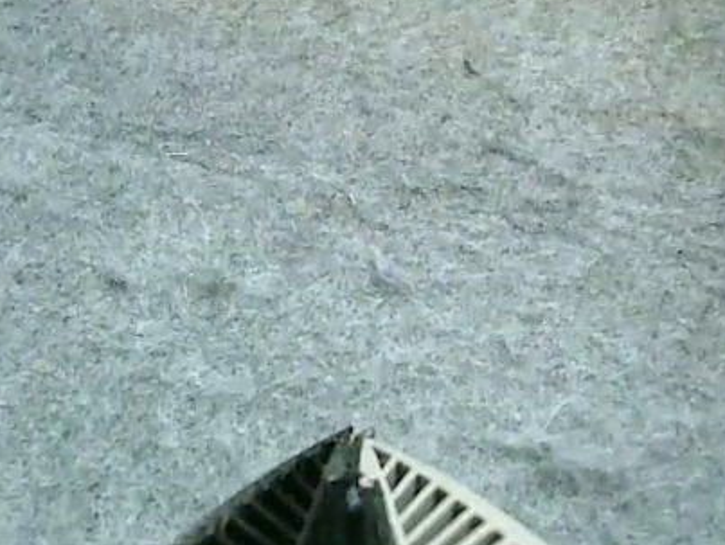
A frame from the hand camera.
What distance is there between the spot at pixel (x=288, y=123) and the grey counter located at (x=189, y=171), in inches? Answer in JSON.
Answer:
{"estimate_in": 1.1}
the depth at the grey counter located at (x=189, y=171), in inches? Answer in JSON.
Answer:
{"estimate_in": 8.3}
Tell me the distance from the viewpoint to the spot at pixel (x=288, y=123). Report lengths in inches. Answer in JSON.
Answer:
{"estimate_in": 8.5}
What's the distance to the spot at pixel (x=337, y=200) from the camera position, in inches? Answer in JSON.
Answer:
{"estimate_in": 8.0}
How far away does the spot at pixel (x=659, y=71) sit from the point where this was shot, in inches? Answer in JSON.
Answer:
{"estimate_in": 8.3}
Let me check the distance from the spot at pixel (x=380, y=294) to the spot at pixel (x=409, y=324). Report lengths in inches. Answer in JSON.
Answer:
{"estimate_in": 0.4}
